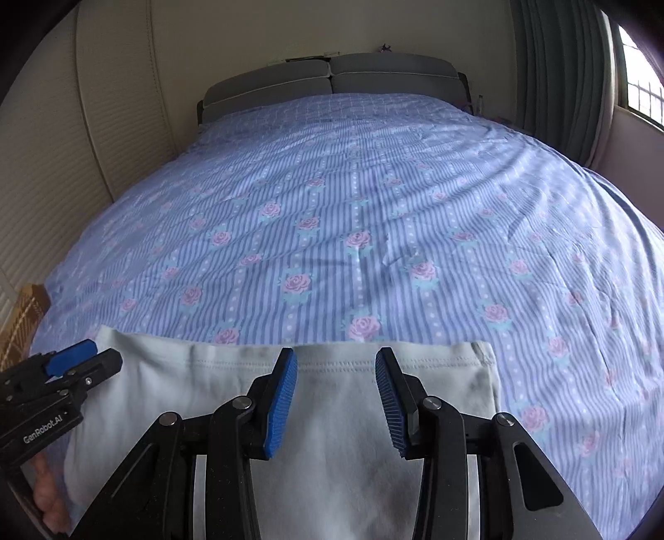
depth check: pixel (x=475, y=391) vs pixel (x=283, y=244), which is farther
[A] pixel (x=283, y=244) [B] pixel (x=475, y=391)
[A]
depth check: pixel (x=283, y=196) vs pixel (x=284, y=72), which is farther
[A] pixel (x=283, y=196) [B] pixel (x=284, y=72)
[B]
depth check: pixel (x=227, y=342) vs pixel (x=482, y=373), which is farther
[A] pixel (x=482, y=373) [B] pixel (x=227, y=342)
[B]
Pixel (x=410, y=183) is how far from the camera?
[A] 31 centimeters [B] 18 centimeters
[A]
